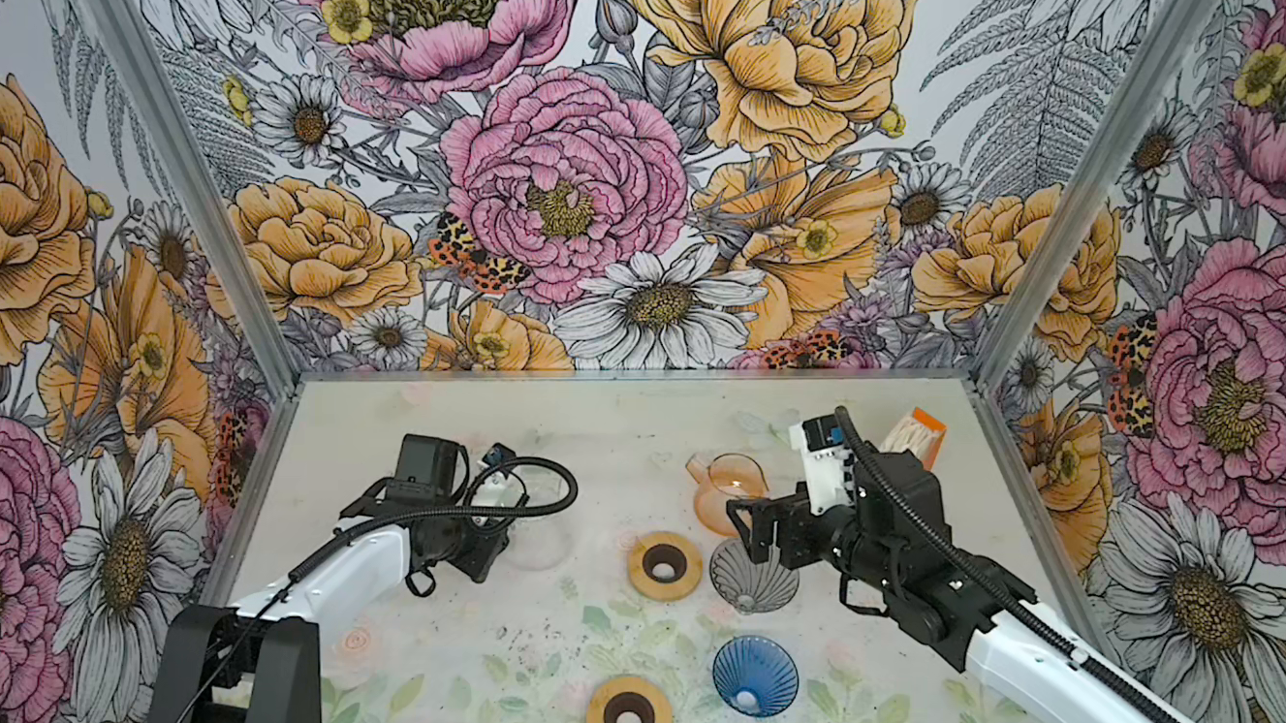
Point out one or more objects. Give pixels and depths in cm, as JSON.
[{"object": "blue ribbed dripper", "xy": [759, 679], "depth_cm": 87.0}]
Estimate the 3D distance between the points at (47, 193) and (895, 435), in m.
1.032
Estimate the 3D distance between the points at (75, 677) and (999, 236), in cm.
130.5
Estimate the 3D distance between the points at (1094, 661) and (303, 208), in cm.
104.6
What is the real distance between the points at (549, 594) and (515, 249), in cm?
50.6
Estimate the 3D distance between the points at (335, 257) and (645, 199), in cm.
47.3
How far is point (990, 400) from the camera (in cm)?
128.0
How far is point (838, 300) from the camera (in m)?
1.170
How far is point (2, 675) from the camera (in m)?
0.691
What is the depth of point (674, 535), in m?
1.022
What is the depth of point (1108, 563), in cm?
99.3
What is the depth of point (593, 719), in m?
0.845
